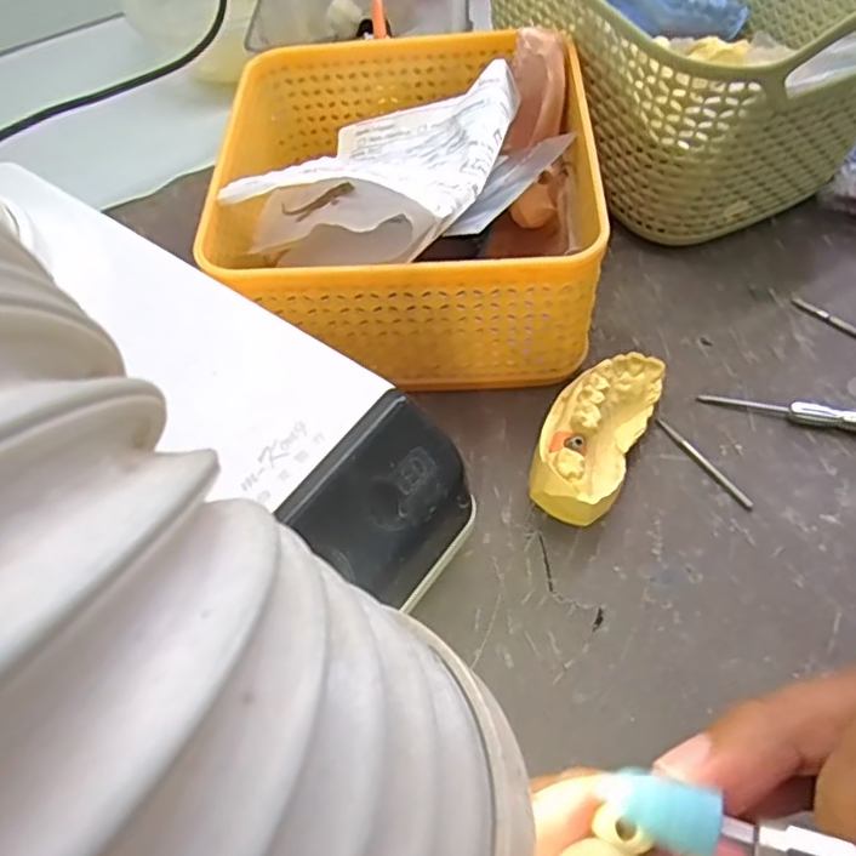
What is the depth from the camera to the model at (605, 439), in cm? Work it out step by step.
Edges: (632, 352), (559, 521)
Actual span across the line of sight ≈ 6.1 cm
Span in pixels = √((632 - 559)² + (521 - 352)²) = 184 px
Focal length ≈ 710 px
Distance = focal length × actual span / span in pixels = 710 × 6.1 / 184 = 23.5 cm
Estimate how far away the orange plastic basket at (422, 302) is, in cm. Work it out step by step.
Edges: (198, 221), (609, 221)
Actual span across the line of sight ≈ 15.7 cm
Span in pixels = 609 - 198 = 411 px
Distance = focal length × actual span / span in pixels = 710 × 15.7 / 411 = 27.1 cm
